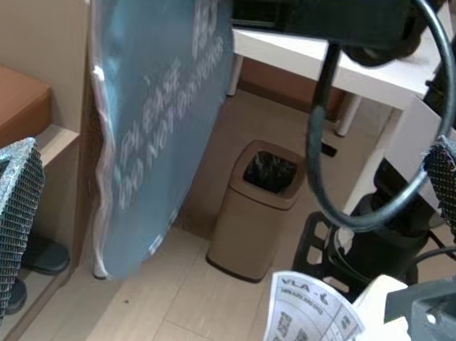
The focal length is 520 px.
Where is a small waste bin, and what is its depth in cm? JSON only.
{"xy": [267, 175], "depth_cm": 132.4}
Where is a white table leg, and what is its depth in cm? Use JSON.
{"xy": [341, 125], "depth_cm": 191.8}
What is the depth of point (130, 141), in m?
0.095
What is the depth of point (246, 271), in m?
1.326
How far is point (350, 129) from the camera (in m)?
1.983
